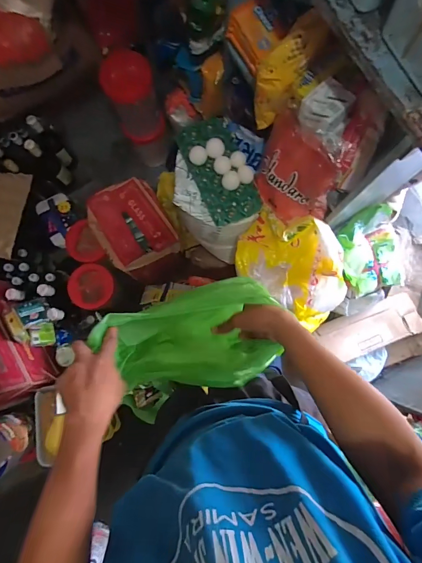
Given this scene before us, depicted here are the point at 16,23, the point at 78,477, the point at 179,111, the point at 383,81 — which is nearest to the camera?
the point at 78,477

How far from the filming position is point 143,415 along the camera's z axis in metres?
1.098

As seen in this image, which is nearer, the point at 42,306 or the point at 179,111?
the point at 42,306

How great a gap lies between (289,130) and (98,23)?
2.339 feet

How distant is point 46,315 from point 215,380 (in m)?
0.757

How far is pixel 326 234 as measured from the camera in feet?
2.849

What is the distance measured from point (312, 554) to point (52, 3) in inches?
46.21

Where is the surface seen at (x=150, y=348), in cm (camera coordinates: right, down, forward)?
(-11.3, 12.4, 60.7)

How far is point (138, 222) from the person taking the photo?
1093mm

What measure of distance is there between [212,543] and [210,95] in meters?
1.149

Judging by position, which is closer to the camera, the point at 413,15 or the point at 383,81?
the point at 413,15

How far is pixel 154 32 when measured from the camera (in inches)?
44.31

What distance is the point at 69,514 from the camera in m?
0.349

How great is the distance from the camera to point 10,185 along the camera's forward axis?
111.6 centimetres

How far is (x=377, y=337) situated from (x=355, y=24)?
109.8 centimetres

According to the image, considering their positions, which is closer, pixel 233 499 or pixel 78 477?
pixel 233 499

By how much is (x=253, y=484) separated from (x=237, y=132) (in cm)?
90.2

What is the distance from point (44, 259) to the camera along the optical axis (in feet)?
4.556

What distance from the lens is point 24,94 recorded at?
100.8 centimetres

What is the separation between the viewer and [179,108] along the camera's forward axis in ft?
4.181

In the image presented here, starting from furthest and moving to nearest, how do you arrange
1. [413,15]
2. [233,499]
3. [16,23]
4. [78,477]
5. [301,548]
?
[16,23] → [413,15] → [78,477] → [233,499] → [301,548]

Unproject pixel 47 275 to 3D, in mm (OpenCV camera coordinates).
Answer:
(-612, -21, 1219)

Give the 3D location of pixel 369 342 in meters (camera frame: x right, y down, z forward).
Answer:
(0.634, 0.242, 1.302)
